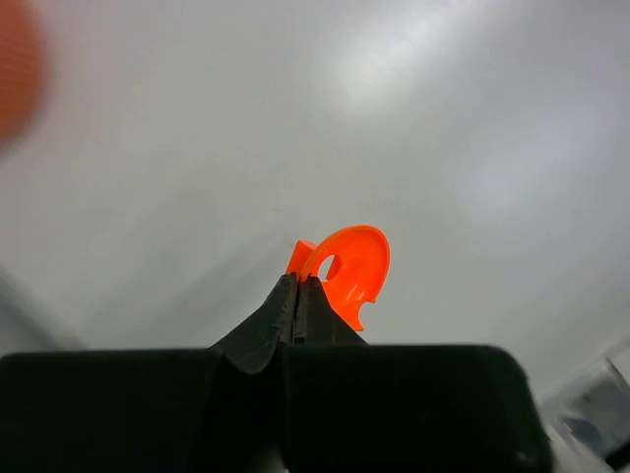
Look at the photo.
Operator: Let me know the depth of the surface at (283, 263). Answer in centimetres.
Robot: Approximately 33.3 centimetres
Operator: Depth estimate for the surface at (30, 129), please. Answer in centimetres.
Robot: Approximately 29.4 centimetres
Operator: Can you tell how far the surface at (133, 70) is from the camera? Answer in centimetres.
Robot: Approximately 29.4 centimetres
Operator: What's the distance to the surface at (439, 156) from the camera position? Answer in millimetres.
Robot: Approximately 318 millimetres
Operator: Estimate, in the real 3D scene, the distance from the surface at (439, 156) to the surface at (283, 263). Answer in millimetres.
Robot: Approximately 158 millimetres
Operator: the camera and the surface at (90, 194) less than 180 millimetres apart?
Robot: No
